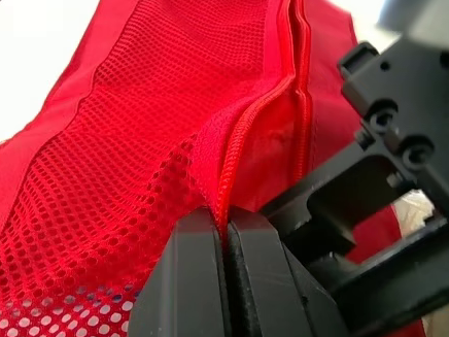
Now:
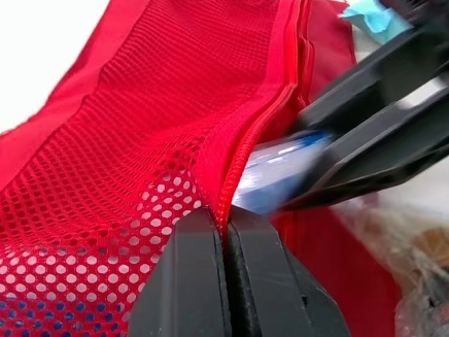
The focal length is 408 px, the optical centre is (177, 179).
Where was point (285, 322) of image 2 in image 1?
on the gripper
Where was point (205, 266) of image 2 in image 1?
on the gripper
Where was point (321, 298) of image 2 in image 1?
on the gripper
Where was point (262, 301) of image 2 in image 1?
on the gripper
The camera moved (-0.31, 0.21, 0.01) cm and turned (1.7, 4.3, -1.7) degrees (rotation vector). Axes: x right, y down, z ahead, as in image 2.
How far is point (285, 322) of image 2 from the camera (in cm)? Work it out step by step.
In image 1: it moves with the camera, so can't triangulate
Depth by eye ≈ 5.9 cm
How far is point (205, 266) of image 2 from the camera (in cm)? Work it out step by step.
In image 1: it moves with the camera, so can't triangulate
Depth by eye ≈ 6.8 cm
